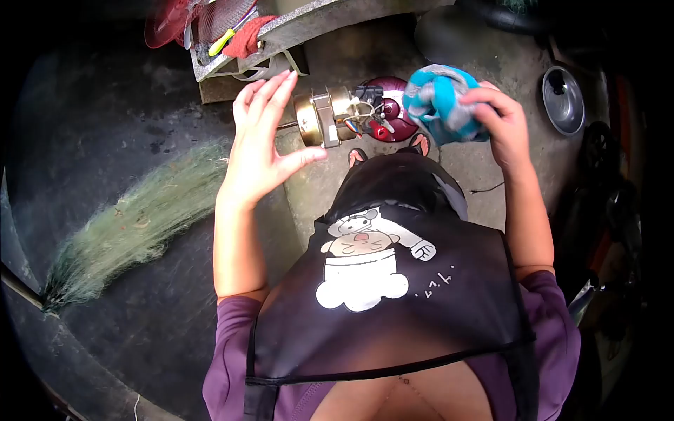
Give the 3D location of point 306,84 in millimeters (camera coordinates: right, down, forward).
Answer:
(-140, -835, 1189)

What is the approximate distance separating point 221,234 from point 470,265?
0.310 metres

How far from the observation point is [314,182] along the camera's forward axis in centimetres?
155.6

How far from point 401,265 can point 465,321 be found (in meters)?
0.084

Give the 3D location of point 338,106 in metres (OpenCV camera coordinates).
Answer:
(0.012, -0.136, 0.243)

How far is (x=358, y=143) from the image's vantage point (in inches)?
51.33

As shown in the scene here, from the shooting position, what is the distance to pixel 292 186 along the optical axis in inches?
64.75

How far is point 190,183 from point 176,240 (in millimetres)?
286

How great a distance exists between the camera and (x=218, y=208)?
269mm

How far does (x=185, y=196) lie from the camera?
29.10 inches

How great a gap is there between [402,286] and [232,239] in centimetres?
22.3

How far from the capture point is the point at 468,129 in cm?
22.0

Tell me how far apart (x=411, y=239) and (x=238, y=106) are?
0.835 feet

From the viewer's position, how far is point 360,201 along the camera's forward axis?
405 millimetres

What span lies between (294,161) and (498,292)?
0.852 ft

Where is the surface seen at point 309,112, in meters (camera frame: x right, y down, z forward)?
(-0.024, -0.131, 0.250)

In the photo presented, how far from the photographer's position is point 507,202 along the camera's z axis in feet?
0.838

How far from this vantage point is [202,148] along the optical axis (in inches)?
33.60
